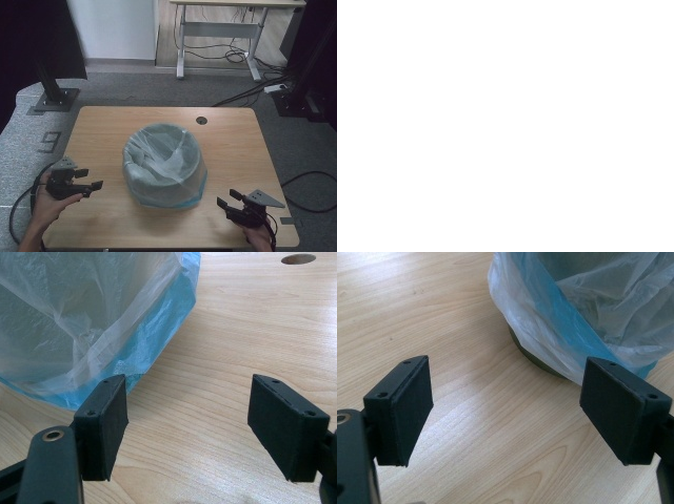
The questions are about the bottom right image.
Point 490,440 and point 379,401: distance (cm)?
16.2
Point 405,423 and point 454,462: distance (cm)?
14.0
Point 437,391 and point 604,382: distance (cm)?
17.7
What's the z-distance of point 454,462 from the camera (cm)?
20.3
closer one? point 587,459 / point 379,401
point 379,401
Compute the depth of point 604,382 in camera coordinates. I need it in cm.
9.4
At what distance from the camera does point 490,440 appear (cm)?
22.0
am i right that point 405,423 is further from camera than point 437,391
nope
